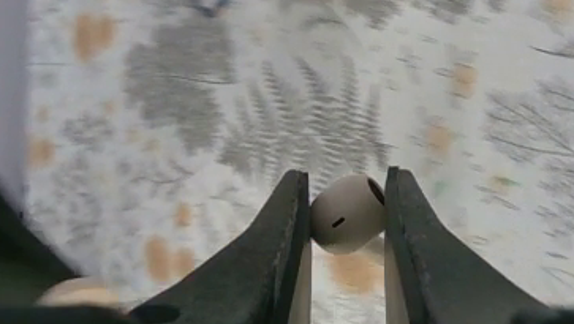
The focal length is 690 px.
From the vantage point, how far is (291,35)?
0.43m

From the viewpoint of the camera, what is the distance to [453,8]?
33.8cm

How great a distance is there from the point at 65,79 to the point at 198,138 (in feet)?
0.73

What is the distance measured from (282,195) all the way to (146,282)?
1.580ft

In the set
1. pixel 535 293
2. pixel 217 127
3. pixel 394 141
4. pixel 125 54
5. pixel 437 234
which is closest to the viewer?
pixel 437 234

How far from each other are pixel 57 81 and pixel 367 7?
1.335ft

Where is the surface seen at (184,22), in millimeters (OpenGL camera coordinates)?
(-77, 106, -519)

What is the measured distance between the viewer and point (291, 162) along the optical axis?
1.443ft

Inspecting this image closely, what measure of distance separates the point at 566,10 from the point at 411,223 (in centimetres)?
22.7

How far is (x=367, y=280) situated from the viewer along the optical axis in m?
0.40

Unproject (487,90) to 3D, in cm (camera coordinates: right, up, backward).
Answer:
(9.9, 3.5, -32.8)

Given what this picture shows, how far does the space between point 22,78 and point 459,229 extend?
0.63 meters

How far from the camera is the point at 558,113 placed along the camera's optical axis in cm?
30.2

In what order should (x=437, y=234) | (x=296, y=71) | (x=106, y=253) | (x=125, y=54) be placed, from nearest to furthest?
1. (x=437, y=234)
2. (x=296, y=71)
3. (x=125, y=54)
4. (x=106, y=253)

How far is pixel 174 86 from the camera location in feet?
1.75

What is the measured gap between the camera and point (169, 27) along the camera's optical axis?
531 mm

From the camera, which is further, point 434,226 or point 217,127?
point 217,127

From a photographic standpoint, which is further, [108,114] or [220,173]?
[108,114]

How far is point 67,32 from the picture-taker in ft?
2.18

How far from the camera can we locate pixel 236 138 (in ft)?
1.58

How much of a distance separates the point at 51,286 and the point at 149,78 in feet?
1.12

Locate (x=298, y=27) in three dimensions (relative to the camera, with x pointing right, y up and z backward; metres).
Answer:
(0.007, 0.085, -0.426)

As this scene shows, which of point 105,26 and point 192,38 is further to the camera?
point 105,26
